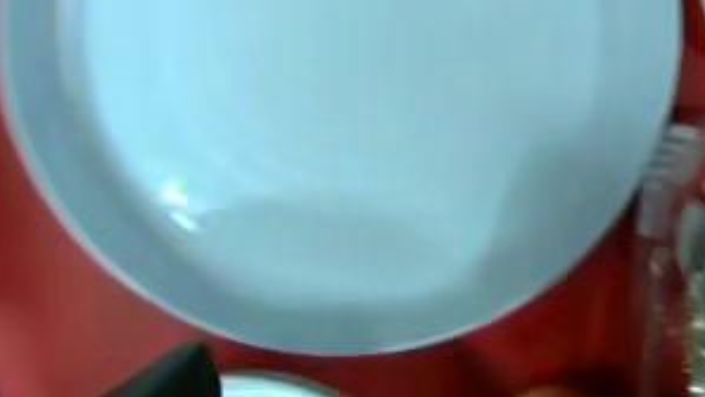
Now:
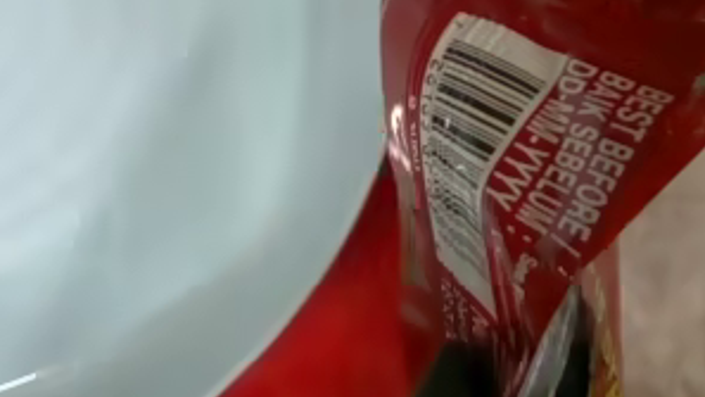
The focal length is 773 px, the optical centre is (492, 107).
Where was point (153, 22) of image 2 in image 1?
[509, 76]
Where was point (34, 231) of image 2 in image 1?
[423, 190]
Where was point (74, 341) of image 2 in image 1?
[434, 261]
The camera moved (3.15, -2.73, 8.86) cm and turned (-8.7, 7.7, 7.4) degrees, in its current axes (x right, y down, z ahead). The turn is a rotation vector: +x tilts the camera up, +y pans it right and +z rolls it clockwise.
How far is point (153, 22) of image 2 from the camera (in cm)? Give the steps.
Same point in image 1: (509, 76)
Lens distortion: small
With the camera's turn undone = (509, 76) rotated by (8.7, -7.7, -7.4) degrees = (392, -39)
Shift in x = 392 − 153 = 239 px
Pixels from centre = 392 − 492 = -100 px
Depth = (focal length × move right − pixels from centre × move ahead) ÷ shift = (773 × 3.15 − (-100) × 8.86) ÷ 239 = (2434.95 − (-886)) ÷ 239 = 3320.95 ÷ 239 = 13.9 cm
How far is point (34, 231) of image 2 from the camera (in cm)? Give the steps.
Same point in image 1: (423, 190)
Lens distortion: small
With the camera's turn undone = (423, 190) rotated by (8.7, -7.7, -7.4) degrees = (321, 88)
Shift in x = 321 − 34 = 287 px
Pixels from centre = 321 − 492 = -171 px
Depth = (focal length × move right − pixels from centre × move ahead) ÷ shift = (773 × 3.15 − (-171) × 8.86) ÷ 287 = (2434.95 − (-1515.06)) ÷ 287 = 3950.01 ÷ 287 = 13.8 cm
